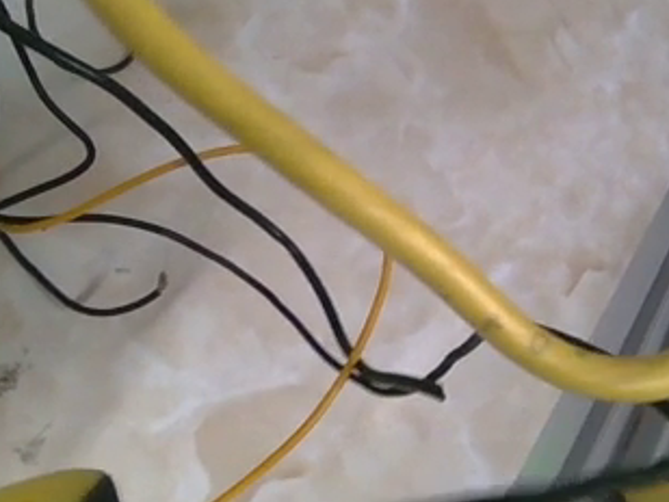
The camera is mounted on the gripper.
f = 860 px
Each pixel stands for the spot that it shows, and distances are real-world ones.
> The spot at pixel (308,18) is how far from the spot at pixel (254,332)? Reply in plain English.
It's about 11.0 centimeters.
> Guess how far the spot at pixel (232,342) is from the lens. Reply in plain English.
I'd say 23.0 centimeters.
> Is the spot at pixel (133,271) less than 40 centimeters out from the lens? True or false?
true
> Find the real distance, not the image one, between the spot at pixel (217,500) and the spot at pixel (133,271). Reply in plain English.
6.1 centimeters or so.
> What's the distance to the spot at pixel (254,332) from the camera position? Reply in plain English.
It's 23.5 centimeters away.
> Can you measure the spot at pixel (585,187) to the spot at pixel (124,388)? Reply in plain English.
Around 20.3 centimeters.
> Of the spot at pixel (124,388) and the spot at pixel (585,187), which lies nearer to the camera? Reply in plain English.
The spot at pixel (124,388) sits closer.
